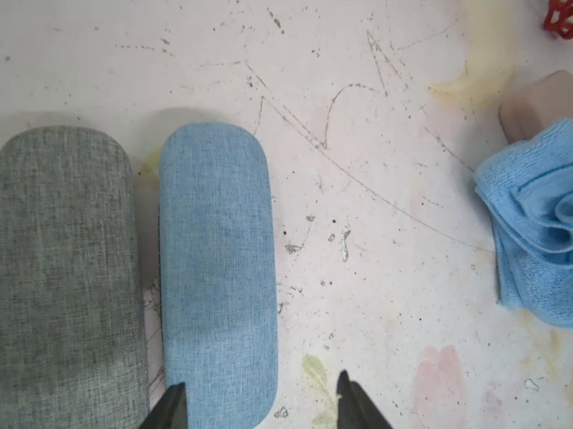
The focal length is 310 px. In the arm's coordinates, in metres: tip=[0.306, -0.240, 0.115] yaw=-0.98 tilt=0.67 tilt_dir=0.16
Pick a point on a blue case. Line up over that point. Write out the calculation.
Blue case: pixel (218, 255)
Going straight down, the gripper lands at: (224, 353)
Offset right in the picture ≈ -0.005 m
Offset up in the picture ≈ 0.047 m
Picture right, in the arm's axes = (cos(yaw), sin(yaw)) = (cos(-0.98), sin(-0.98)) = (0.557, -0.830)
Picture up, in the arm's axes = (-sin(yaw), cos(yaw)) = (0.830, 0.557)
Move = offset right * picture right + offset up * picture up = -0.005 * (0.557, -0.830) + 0.047 * (0.830, 0.557) = (0.036, 0.030) m
New position = tip + move = (0.306, -0.240) + (0.036, 0.030) = (0.342, -0.210) m
Length of the move = sqrt(0.036^2 + 0.030^2) = 0.047 m
Lined up already (within 0.02 m)? 0.047 >= 0.02, so no
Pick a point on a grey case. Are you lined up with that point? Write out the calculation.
Grey case: pixel (63, 293)
Going straight down, the gripper lands at: (224, 353)
Offset right in the picture ≈ -0.073 m
Offset up in the picture ≈ 0.029 m
Picture right, in the arm's axes = (cos(yaw), sin(yaw)) = (cos(-0.98), sin(-0.98)) = (0.557, -0.830)
Picture up, in the arm's axes = (-sin(yaw), cos(yaw)) = (0.830, 0.557)
Move = offset right * picture right + offset up * picture up = -0.073 * (0.557, -0.830) + 0.029 * (0.830, 0.557) = (-0.017, 0.077) m
New position = tip + move = (0.306, -0.240) + (-0.017, 0.077) = (0.289, -0.163) m
Length of the move = sqrt((-0.017)^2 + 0.077^2) = 0.079 m
Lined up (within 0.02 m)? 0.079 >= 0.02, so no
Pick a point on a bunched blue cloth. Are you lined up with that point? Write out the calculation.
Bunched blue cloth: pixel (572, 266)
Going straight down, the gripper lands at: (224, 353)
Offset right in the picture ≈ 0.256 m
Offset up in the picture ≈ 0.042 m
Picture right, in the arm's axes = (cos(yaw), sin(yaw)) = (cos(-0.98), sin(-0.98)) = (0.557, -0.830)
Picture up, in the arm's axes = (-sin(yaw), cos(yaw)) = (0.830, 0.557)
Move = offset right * picture right + offset up * picture up = 0.256 * (0.557, -0.830) + 0.042 * (0.830, 0.557) = (0.177, -0.189) m
New position = tip + move = (0.306, -0.240) + (0.177, -0.189) = (0.483, -0.429) m
Length of the move = sqrt(0.177^2 + (-0.189)^2) = 0.259 m
Lined up (within 0.02 m)? 0.259 >= 0.02, so no
